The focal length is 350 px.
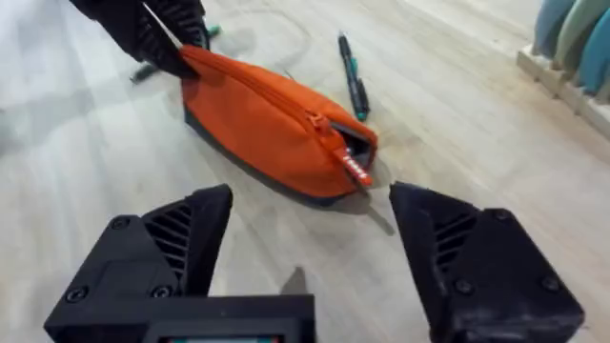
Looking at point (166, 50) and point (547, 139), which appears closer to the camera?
point (547, 139)

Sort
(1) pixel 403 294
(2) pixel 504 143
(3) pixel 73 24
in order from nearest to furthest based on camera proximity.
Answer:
(1) pixel 403 294, (2) pixel 504 143, (3) pixel 73 24

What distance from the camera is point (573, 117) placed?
1.000 feet

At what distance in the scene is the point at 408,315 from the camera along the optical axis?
0.816ft

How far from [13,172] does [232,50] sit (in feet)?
1.038

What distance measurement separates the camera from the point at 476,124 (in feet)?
1.061

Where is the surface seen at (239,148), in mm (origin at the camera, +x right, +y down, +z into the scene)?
(-64, -17, 321)

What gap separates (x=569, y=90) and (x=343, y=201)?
0.726 feet

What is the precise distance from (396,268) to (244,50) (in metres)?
0.344

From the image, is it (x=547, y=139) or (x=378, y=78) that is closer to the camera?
(x=547, y=139)

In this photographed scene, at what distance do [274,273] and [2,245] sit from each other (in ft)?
1.030

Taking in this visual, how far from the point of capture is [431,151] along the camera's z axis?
31.9cm

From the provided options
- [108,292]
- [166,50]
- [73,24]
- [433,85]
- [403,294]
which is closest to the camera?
[108,292]

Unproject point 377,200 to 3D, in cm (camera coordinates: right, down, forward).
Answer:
(6.0, 3.0, 30.4)

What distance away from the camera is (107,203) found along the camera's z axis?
0.374m

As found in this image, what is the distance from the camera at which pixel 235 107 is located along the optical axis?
0.307 m

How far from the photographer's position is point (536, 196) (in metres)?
0.274

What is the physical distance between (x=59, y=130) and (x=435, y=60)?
48.2 centimetres

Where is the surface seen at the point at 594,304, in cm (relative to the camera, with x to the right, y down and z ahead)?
(18.6, 9.0, 22.7)

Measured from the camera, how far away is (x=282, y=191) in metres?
0.331

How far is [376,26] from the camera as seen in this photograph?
1.423 feet

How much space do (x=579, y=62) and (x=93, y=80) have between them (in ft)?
1.919

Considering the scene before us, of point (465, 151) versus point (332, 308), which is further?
point (465, 151)
